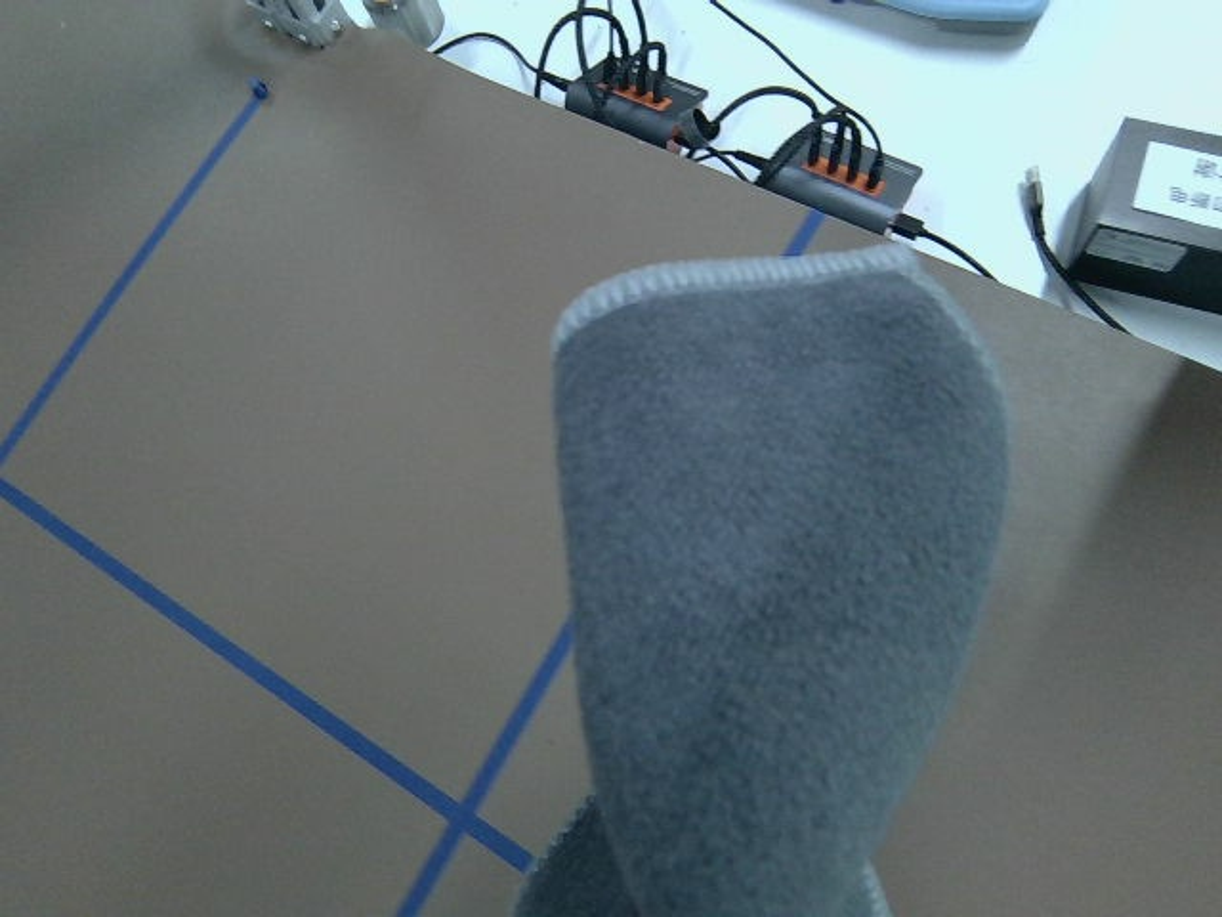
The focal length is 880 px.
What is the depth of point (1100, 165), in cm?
57.8
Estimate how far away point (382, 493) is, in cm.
52.7
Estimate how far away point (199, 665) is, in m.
0.513
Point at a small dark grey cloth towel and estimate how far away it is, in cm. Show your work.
Pixel: (783, 425)
Edge pixels: (569, 572), (980, 599)
Size in the image = sqrt((980 - 569)^2 + (599 - 572)^2) = 412 px
True size ≈ 6.9 cm
Depth = focal length * true size / size in the image = 880 * 6.9 / 412 = 14.7 cm
